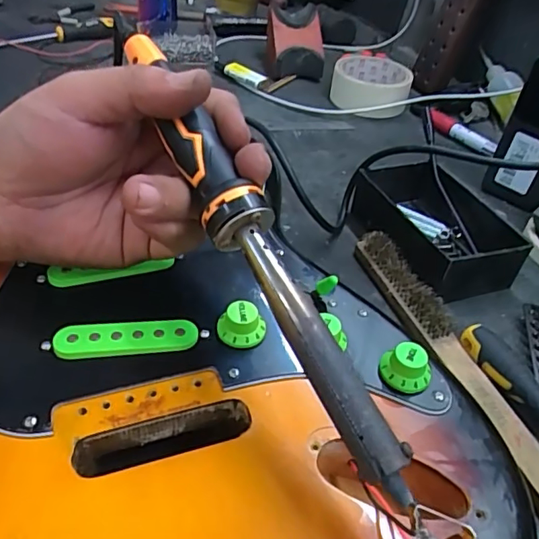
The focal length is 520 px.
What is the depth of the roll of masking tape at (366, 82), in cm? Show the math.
Edge pixels: (330, 85), (411, 85)
True size across the line of sight: about 9.6 cm
Apparent size = 411 - 330 = 81 px
Depth = focal length * true size / apparent size = 520 * 9.6 / 81 = 61.6 cm
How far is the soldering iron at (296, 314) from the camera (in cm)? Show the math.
Edge pixels: (132, 33), (405, 511)
True size across the line of sight: about 23.3 cm
Apparent size = sqrt((405 - 132)^2 + (511 - 33)^2) = 550 px
Depth = focal length * true size / apparent size = 520 * 23.3 / 550 = 22.0 cm
